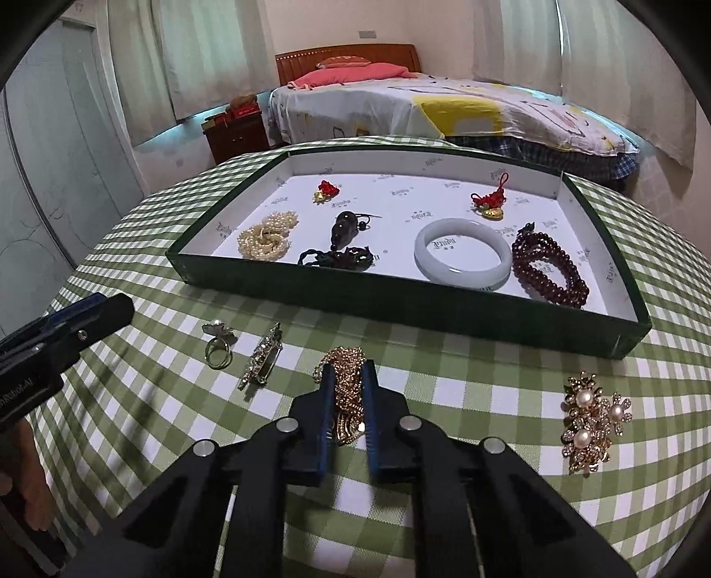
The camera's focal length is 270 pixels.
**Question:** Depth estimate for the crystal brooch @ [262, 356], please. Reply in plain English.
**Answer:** The depth of the crystal brooch @ [262, 356] is 5 inches.

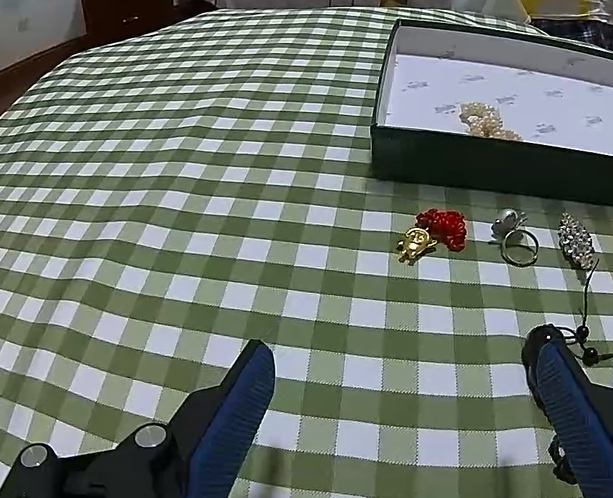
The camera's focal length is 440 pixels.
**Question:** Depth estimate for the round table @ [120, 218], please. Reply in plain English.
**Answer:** The depth of the round table @ [120, 218] is 9 inches.

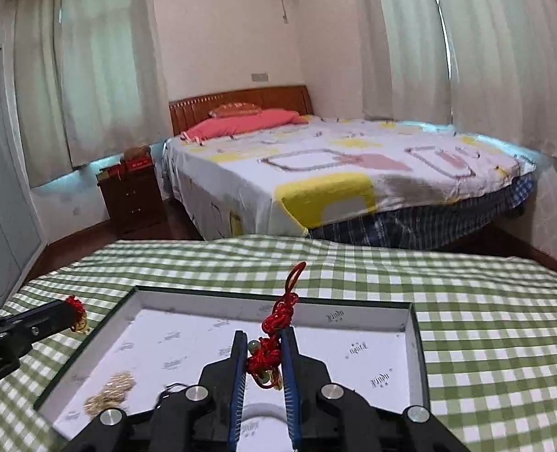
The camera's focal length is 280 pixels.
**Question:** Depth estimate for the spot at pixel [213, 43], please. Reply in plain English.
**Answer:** The depth of the spot at pixel [213, 43] is 87 inches.

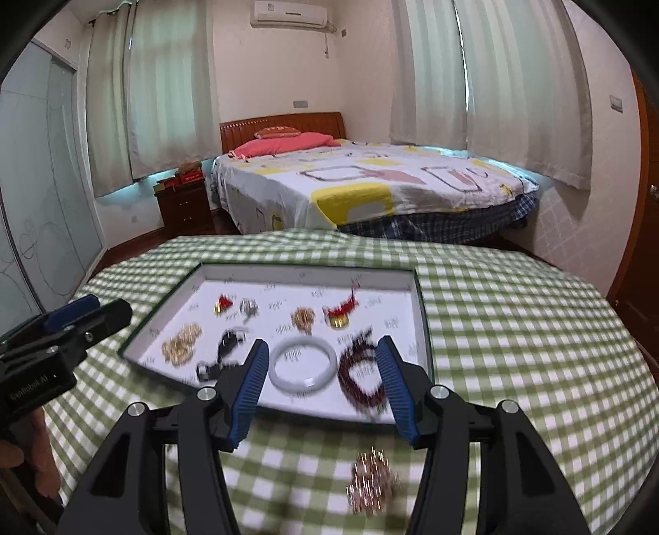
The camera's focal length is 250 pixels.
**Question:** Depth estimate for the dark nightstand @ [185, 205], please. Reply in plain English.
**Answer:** The depth of the dark nightstand @ [185, 205] is 74 inches.

